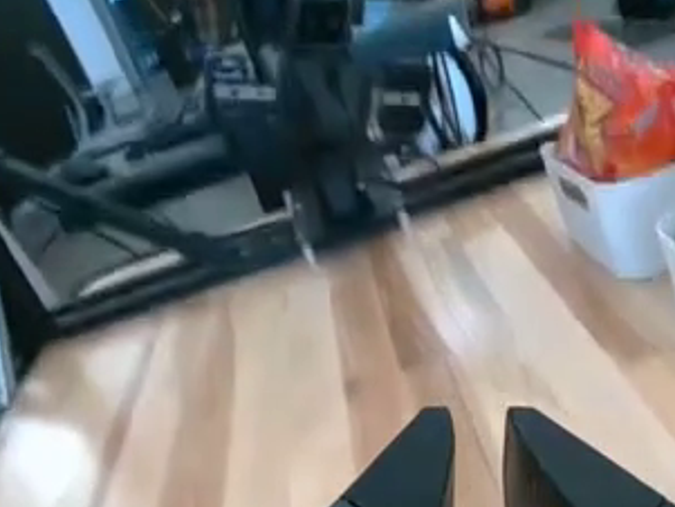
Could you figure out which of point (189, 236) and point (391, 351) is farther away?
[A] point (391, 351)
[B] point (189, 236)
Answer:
[B]
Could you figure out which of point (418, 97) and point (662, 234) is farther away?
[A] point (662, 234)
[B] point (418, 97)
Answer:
[B]
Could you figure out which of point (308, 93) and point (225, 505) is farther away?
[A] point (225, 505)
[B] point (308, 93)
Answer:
[B]
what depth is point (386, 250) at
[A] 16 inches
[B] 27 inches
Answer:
[B]
